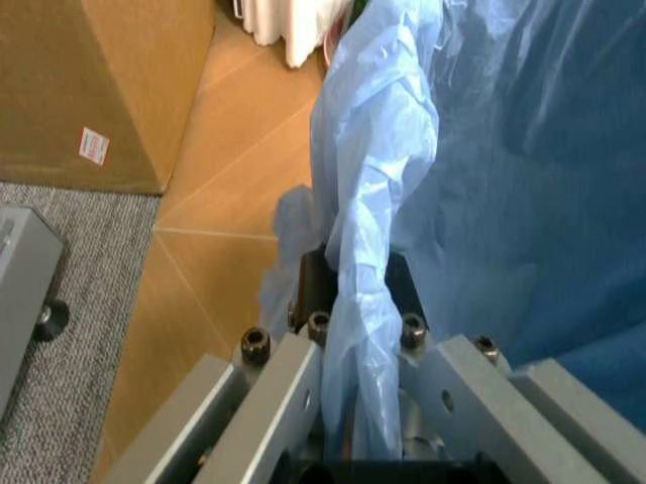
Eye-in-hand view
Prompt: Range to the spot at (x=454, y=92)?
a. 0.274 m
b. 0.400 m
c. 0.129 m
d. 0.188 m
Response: d

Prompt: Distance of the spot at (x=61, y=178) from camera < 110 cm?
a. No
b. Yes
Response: b

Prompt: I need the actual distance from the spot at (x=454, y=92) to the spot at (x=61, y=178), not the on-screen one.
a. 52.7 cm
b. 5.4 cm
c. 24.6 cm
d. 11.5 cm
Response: a

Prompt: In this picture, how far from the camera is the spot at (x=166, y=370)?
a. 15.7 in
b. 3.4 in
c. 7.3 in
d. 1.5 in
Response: a

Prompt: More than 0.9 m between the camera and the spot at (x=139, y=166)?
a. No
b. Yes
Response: a

